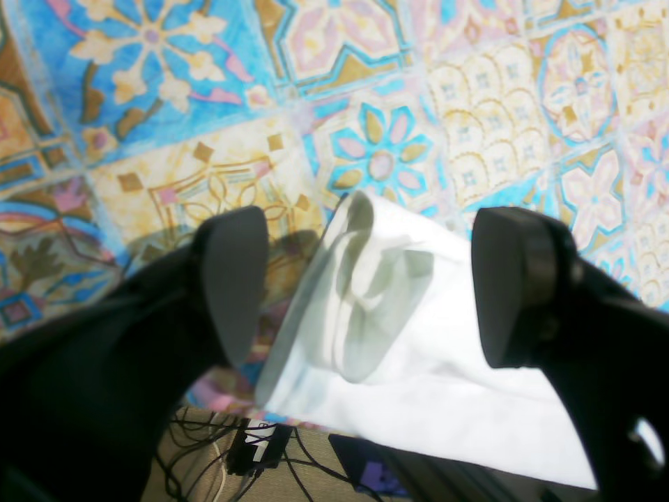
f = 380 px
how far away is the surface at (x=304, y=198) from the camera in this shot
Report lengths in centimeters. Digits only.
20.6

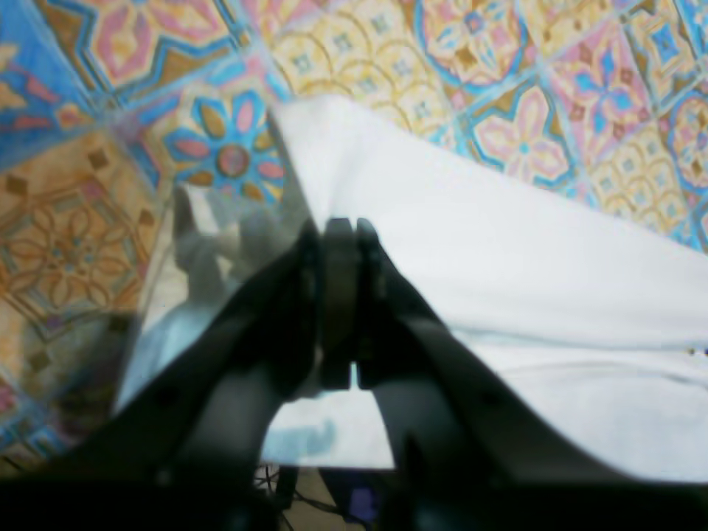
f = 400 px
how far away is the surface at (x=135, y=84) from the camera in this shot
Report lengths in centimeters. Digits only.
18.7

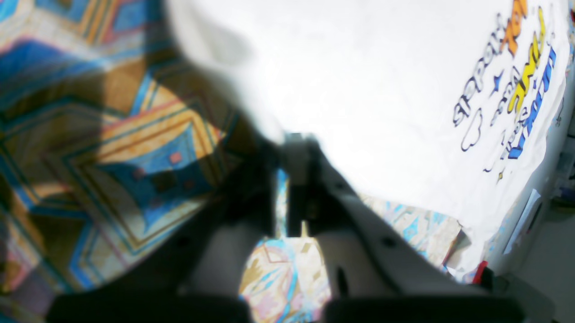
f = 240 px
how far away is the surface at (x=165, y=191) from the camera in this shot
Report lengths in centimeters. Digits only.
9.3

